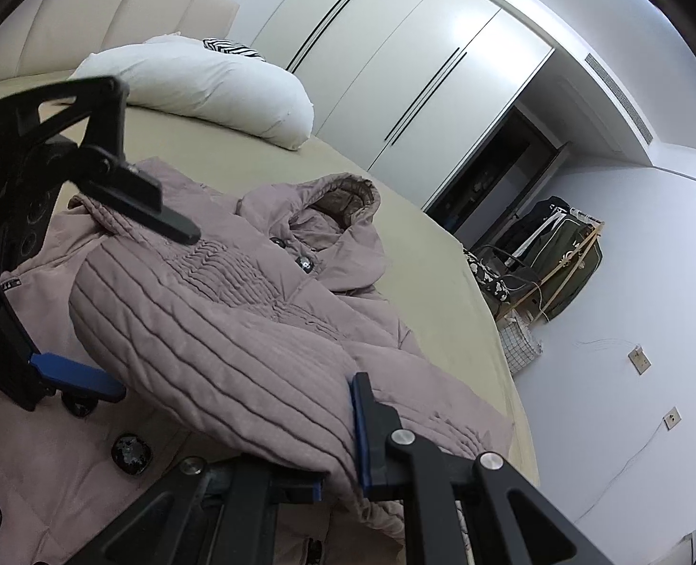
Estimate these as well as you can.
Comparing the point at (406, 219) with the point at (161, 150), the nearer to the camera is the point at (161, 150).
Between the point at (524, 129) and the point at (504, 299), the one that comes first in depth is the point at (504, 299).
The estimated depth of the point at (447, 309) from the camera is 0.7 m.
